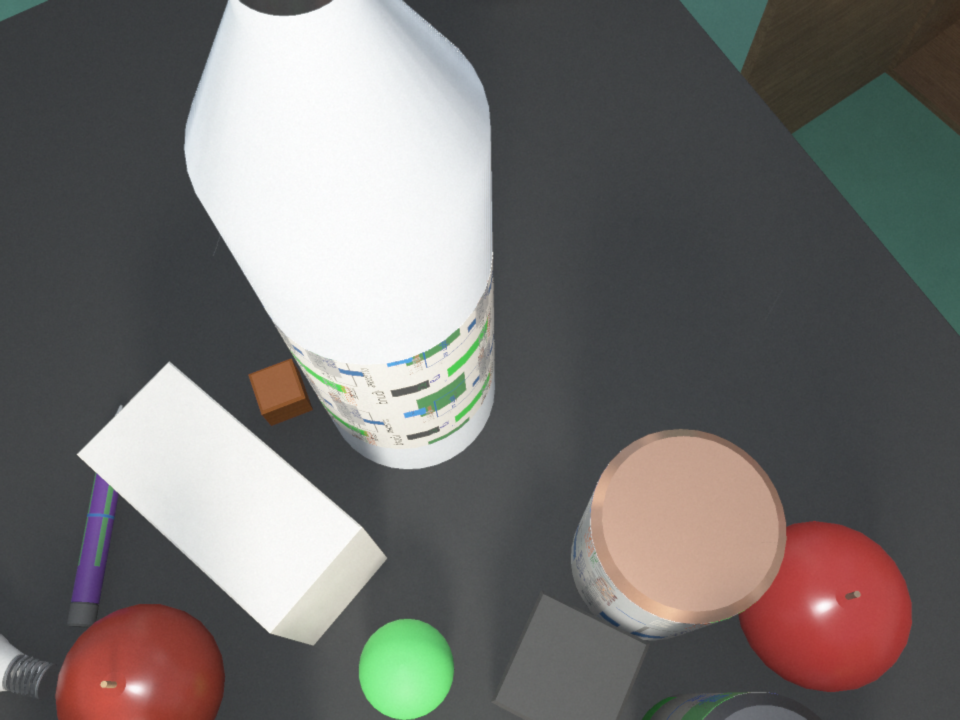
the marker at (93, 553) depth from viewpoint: 440mm.
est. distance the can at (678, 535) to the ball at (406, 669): 134mm.
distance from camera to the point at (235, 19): 209mm.
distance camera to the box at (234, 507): 368mm.
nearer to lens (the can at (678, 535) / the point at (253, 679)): The can at (678, 535).
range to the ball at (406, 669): 389mm.
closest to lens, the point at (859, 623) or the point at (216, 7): The point at (859, 623).
